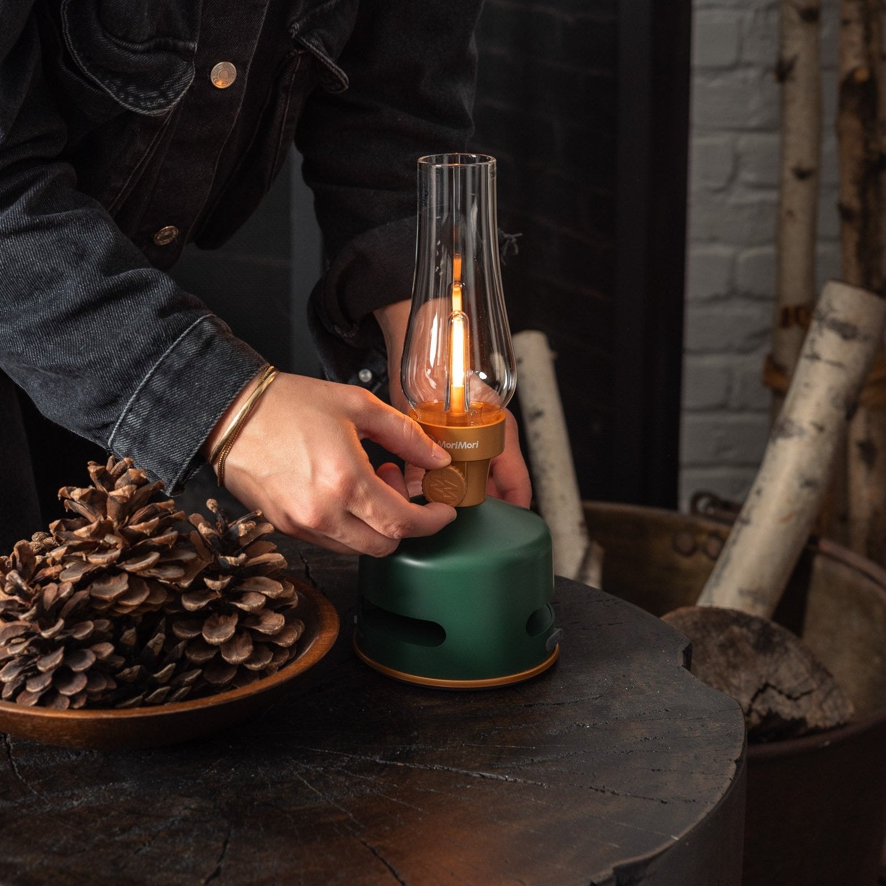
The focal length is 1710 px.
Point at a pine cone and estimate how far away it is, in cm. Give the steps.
Position in the image: (238, 603)
Endpoints: (235, 520), (238, 685)
Size in the image = sqrt((238 - 235)**2 + (685 - 520)**2) = 165 px
Physical size ~ 7.4 cm
Distance = focal length * physical size / size in the image = 1710 * 7.4 / 165 = 76.7 cm
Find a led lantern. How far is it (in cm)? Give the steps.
Position in the image: (460, 407)
Endpoints: (456, 154), (460, 686)
Size in the image = sqrt((460 - 456)**2 + (686 - 154)**2) = 532 px
Physical size ~ 26.2 cm
Distance = focal length * physical size / size in the image = 1710 * 26.2 / 532 = 84.2 cm
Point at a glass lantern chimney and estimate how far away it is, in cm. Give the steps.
Position in the image: (456, 300)
Endpoints: (456, 153), (459, 425)
Size in the image = sqrt((459 - 456)**2 + (425 - 153)**2) = 272 px
Physical size ~ 13.6 cm
Distance = focal length * physical size / size in the image = 1710 * 13.6 / 272 = 85.5 cm
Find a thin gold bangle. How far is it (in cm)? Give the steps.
Position in the image: (241, 423)
Endpoints: (218, 484), (272, 367)
Size in the image = sqrt((272 - 218)**2 + (484 - 367)**2) = 129 px
Physical size ~ 6.1 cm
Distance = focal length * physical size / size in the image = 1710 * 6.1 / 129 = 80.9 cm
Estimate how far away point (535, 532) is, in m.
0.842
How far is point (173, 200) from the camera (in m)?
0.994
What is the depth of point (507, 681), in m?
0.828
